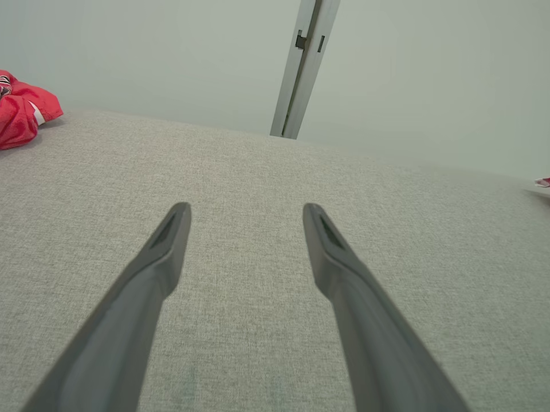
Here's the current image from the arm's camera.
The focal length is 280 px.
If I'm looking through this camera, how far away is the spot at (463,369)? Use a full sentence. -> As far as I can tell, the spot at (463,369) is 201 mm from the camera.
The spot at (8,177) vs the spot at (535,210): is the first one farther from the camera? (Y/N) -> N.
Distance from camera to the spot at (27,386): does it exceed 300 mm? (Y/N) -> N.
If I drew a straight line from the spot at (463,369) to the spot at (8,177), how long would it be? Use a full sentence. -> In the real scene, the spot at (463,369) and the spot at (8,177) are separated by 401 mm, point to point.
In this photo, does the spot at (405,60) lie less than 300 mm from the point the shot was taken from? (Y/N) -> N.
